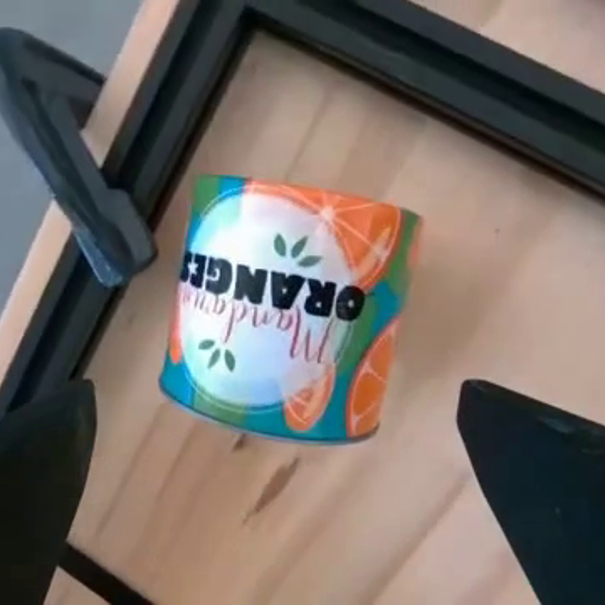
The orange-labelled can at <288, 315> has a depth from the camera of 13 cm.
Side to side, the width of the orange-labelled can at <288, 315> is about 6 cm.
